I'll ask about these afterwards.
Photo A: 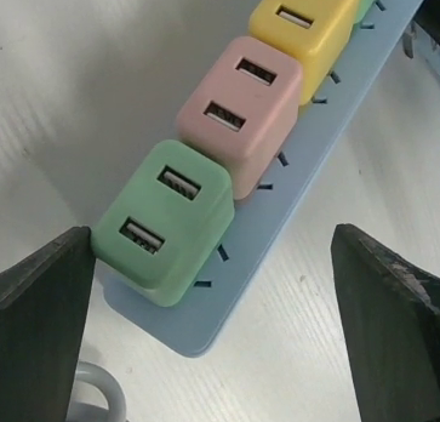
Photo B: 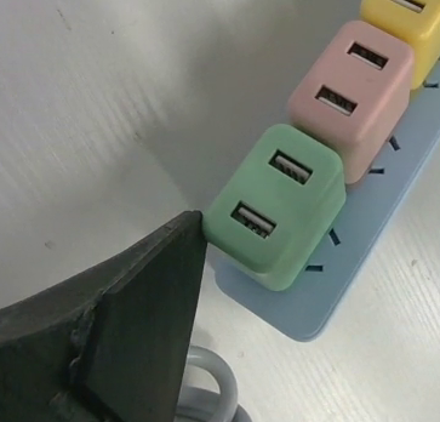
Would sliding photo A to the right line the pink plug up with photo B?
Yes.
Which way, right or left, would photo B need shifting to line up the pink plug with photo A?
Left.
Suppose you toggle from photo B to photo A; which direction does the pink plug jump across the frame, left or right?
Left.
